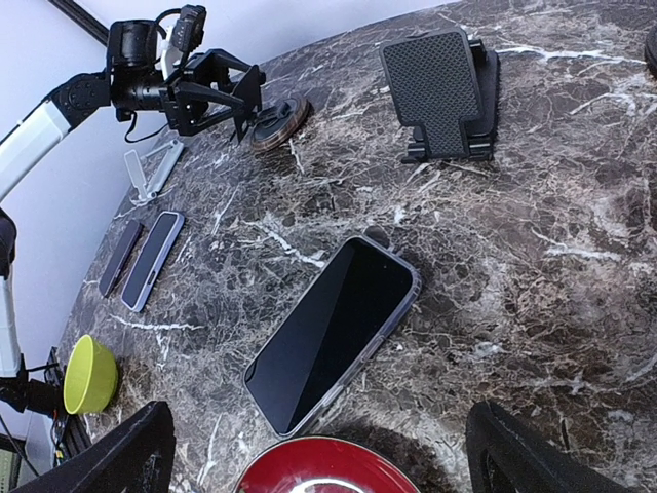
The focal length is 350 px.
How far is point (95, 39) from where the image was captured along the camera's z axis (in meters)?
0.654

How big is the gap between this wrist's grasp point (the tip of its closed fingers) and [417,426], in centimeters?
11.7

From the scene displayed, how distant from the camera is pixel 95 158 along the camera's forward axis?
0.710m

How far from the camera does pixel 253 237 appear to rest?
35.4 cm

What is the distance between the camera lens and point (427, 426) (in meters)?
0.178

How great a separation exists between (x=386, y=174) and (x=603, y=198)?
172 mm

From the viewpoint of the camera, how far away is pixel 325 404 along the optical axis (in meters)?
0.215

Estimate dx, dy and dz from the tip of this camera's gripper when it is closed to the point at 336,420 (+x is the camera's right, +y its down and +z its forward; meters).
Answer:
(0.011, 0.062, 0.119)

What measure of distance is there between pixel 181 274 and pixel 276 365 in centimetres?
21.7

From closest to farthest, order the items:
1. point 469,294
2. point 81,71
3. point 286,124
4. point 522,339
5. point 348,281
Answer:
point 522,339 → point 469,294 → point 348,281 → point 286,124 → point 81,71

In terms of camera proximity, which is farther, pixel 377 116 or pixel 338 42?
pixel 338 42

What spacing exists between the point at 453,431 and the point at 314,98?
391 millimetres

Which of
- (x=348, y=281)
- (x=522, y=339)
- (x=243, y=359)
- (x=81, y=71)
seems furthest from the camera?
(x=81, y=71)

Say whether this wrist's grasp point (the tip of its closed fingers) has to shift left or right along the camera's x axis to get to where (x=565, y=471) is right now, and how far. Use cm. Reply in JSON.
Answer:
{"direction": "right", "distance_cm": 5.1}

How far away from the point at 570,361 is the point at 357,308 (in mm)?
138

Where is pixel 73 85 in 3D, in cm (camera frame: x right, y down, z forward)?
(-30.2, -19.9, 32.8)

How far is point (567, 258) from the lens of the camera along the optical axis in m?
0.172

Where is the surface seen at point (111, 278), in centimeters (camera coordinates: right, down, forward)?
(-36.1, 5.4, 53.7)

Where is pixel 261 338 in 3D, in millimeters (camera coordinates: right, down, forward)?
(-48, 76, 284)

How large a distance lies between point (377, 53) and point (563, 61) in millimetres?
228

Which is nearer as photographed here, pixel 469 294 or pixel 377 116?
pixel 469 294

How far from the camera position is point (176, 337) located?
357 millimetres

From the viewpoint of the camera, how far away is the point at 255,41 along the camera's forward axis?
0.593 meters

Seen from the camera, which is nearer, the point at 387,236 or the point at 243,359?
the point at 387,236

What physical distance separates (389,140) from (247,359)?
0.750 ft

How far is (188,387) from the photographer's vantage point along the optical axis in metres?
0.310

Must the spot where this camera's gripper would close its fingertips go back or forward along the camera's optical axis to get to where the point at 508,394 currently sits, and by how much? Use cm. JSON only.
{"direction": "forward", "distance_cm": 6.7}
